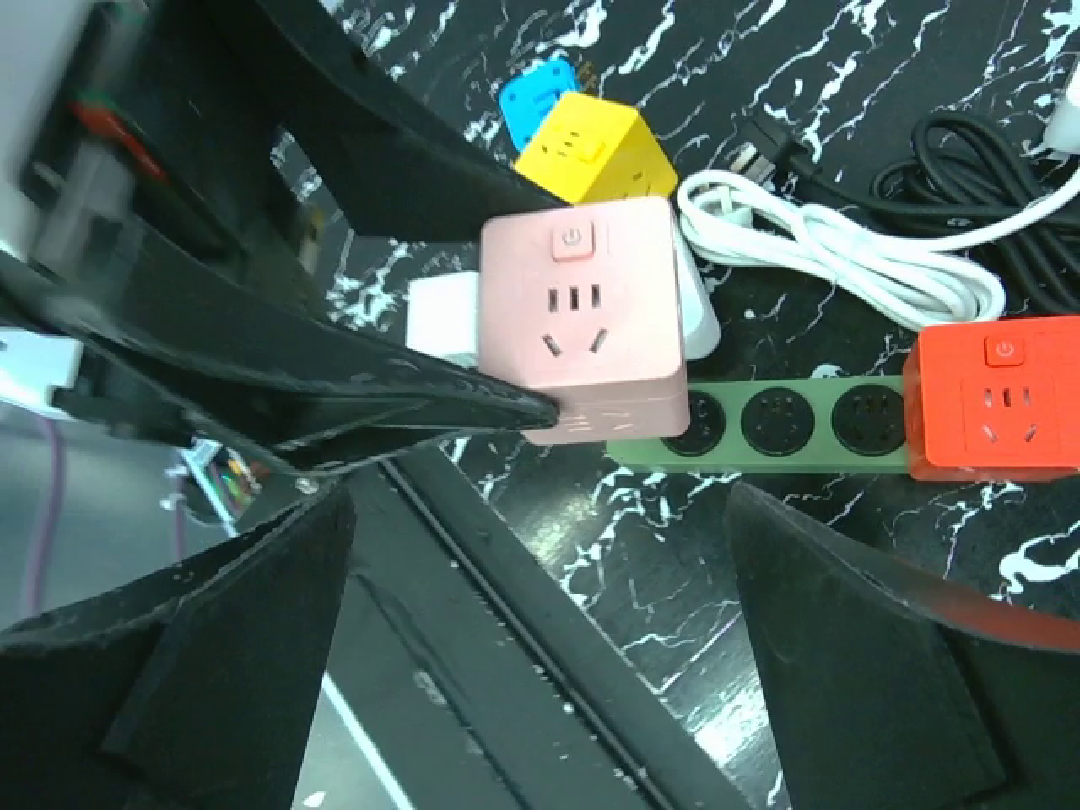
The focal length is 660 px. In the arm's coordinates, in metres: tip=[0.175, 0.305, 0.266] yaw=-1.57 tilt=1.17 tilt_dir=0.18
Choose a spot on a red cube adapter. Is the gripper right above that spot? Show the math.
Red cube adapter: at (991, 388)
Going straight down, the gripper lands at: (716, 552)
Error right in the image ≈ 0.125 m
Error up in the image ≈ 0.056 m
Image right, in the arm's axes = (cos(yaw), sin(yaw)) = (cos(-1.57), sin(-1.57)) = (0.001, -1.000)
Image up, in the arm's axes = (-sin(yaw), cos(yaw)) = (1.000, 0.001)
Move = error right × image right + error up × image up = 0.125 × (0.001, -1.000) + 0.056 × (1.000, 0.001) = (0.056, -0.125) m
New position = tip + move = (0.175, 0.305) + (0.056, -0.125) = (0.231, 0.180) m
Distance to move = √(0.056² + (-0.125)²) = 0.137 m
Lined up (within 0.02 m)? 0.137 ≥ 0.02, so no
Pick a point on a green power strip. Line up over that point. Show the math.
Green power strip: at (770, 412)
Going straight down, the gripper lands at: (716, 552)
Error right in the image ≈ 0.038 m
Error up in the image ≈ 0.070 m
Image right, in the arm's axes = (cos(yaw), sin(yaw)) = (cos(-1.57), sin(-1.57)) = (0.001, -1.000)
Image up, in the arm's axes = (-sin(yaw), cos(yaw)) = (1.000, 0.001)
Move = error right × image right + error up × image up = 0.038 × (0.001, -1.000) + 0.070 × (1.000, 0.001) = (0.070, -0.038) m
New position = tip + move = (0.175, 0.305) + (0.070, -0.038) = (0.245, 0.267) m
Distance to move = √(0.070² + (-0.038)²) = 0.080 m
Lined up before the move (within 0.02 m)? 0.080 ≥ 0.02, so no
